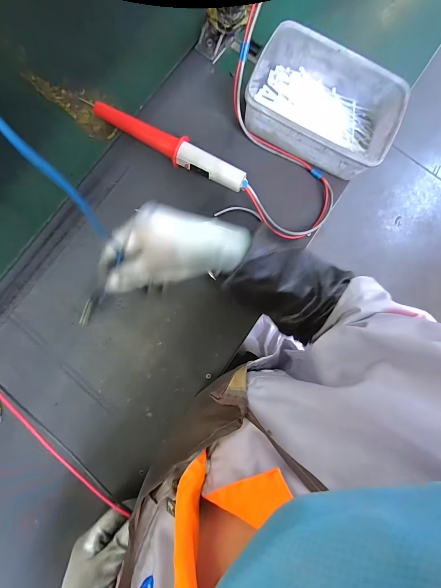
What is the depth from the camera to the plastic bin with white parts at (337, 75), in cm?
43.3
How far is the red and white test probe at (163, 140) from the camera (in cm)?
42.3
